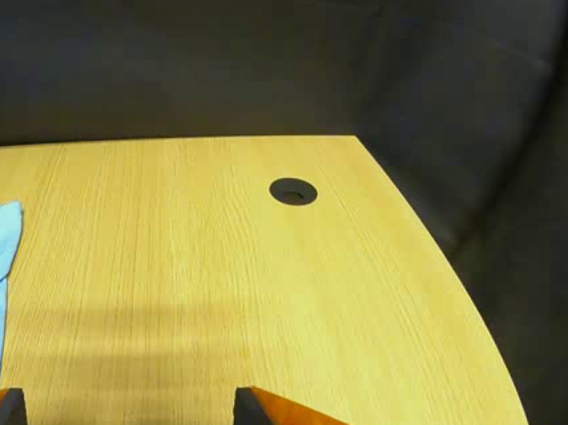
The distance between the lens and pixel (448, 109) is 0.537 m.
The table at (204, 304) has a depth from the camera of 0.334 m.
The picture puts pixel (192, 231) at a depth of 0.406 m.
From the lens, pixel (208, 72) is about 0.482 m away.
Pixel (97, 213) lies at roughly 0.408 m from the camera.
